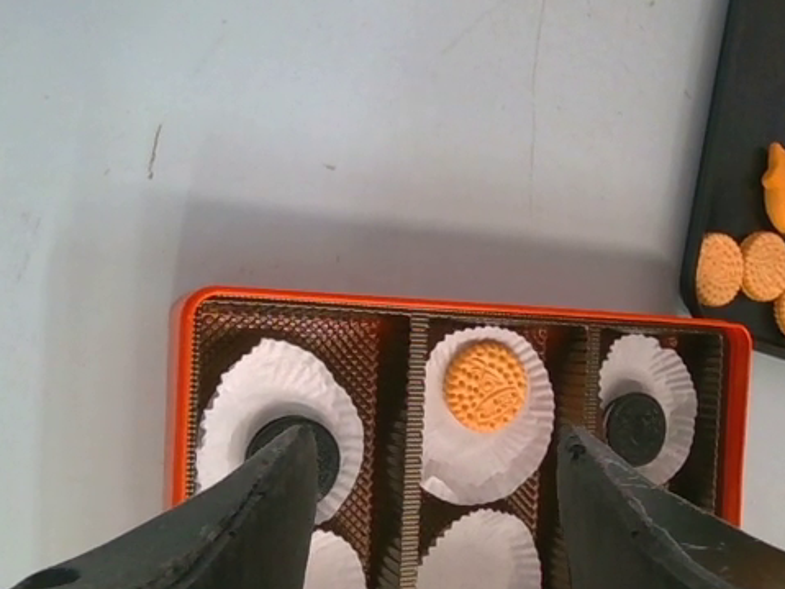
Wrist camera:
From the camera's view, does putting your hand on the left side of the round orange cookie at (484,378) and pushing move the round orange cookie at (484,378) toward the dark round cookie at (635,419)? Yes
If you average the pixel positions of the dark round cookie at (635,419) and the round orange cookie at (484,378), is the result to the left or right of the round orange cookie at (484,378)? Right
